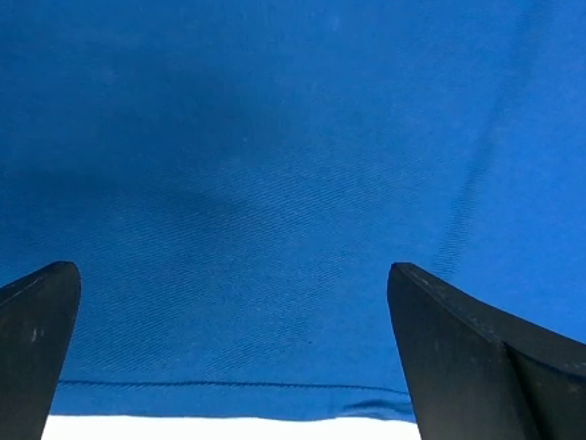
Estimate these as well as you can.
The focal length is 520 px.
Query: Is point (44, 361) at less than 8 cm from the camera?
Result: No
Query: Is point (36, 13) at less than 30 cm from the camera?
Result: Yes
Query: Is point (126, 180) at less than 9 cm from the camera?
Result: No
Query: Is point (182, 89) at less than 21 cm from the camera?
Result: Yes
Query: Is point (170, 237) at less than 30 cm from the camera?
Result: Yes
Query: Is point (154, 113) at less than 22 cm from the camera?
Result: Yes
